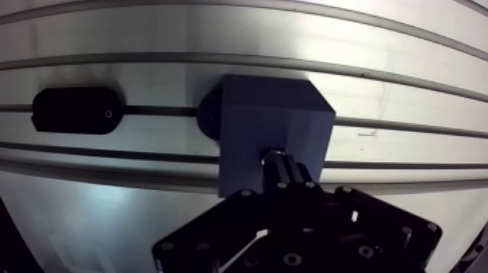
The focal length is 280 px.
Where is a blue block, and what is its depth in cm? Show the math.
Location: (278, 115)
Endpoints: (220, 135), (329, 139)
Span in the image = √((329 − 220)² + (139 − 135)²) = 109 px
True span ≈ 7.3 cm
Depth = focal length × true span / span in the image = 280 × 7.3 / 109 = 18.8 cm
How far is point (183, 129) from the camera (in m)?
0.255
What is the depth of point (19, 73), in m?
0.222
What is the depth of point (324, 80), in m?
0.233
